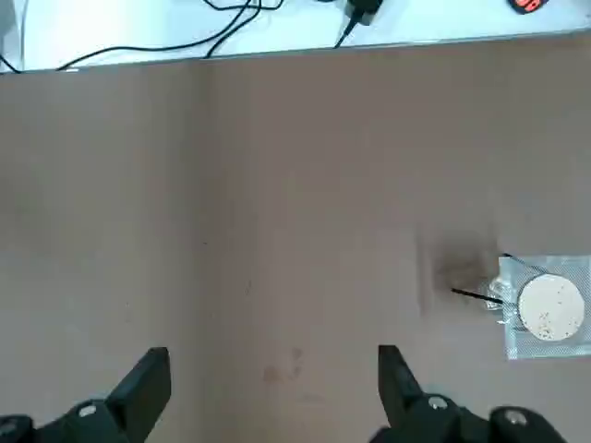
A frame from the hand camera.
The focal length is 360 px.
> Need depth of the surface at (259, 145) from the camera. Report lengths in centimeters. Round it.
roughly 58 centimeters
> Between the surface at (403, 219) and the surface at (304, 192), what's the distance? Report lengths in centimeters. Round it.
roughly 16 centimeters
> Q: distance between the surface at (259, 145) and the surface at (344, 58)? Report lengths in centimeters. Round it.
roughly 20 centimeters
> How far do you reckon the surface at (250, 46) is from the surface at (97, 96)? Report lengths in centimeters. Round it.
roughly 26 centimeters
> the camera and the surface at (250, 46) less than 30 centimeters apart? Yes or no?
no
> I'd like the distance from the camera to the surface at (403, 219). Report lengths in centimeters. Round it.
roughly 57 centimeters
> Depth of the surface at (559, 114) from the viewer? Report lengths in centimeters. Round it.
roughly 58 centimeters
